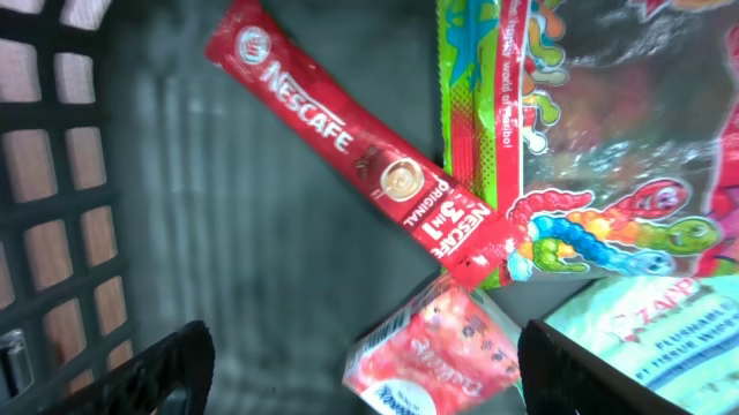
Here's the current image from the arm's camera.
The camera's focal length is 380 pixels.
Q: Swiping the pale green pack at (658, 334) away from the gripper: left or right, from the camera's view? Return JSON.
A: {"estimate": "right"}
Q: After rotating this photo by 180 degrees, is the red Nescafe stick at (359, 156) to the right or left of the pale green pack at (658, 334)? Return JSON.
A: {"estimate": "right"}
Q: Discarding the one that sits higher in the picture, which of the pale green pack at (658, 334) or the red Nescafe stick at (359, 156) is kept? Return JSON.
A: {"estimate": "the pale green pack"}
